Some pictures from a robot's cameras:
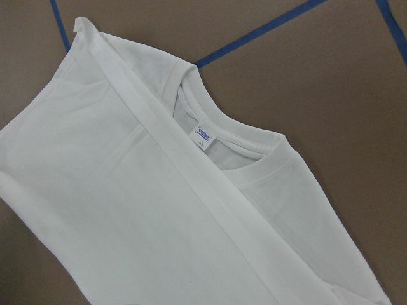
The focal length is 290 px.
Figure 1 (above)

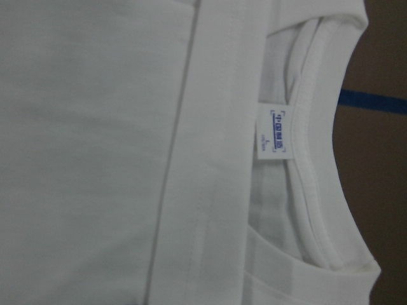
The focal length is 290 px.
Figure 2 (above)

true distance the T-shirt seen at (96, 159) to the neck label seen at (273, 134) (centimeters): 9.1
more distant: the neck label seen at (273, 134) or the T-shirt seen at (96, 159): neck label
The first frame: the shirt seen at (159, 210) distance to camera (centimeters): 38.5
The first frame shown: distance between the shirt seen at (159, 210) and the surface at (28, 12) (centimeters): 39.6
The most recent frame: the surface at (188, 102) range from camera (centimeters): 14.7
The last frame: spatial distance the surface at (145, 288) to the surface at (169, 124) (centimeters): 7.9
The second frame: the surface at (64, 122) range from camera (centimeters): 13.1
